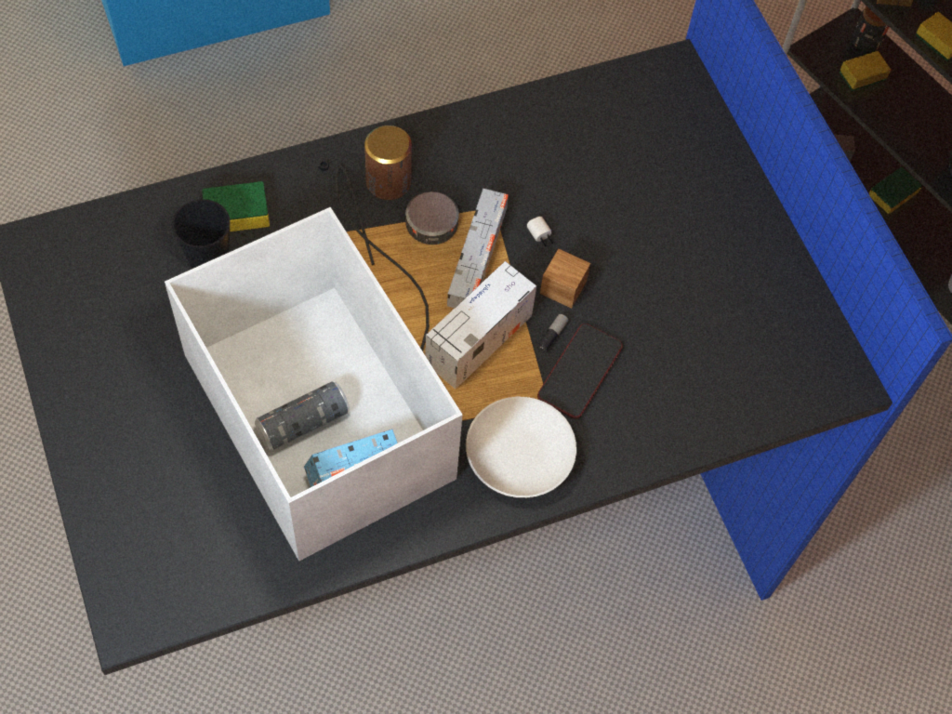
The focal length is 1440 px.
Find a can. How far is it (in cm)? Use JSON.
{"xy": [431, 218], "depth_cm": 230.3}
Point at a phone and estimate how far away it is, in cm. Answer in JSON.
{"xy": [580, 371], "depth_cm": 221.7}
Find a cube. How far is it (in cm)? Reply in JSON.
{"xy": [564, 278], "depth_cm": 224.0}
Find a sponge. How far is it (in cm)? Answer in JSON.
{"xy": [242, 204], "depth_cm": 229.5}
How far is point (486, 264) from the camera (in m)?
2.275
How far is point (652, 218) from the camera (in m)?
2.368
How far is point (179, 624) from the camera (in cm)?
201.1
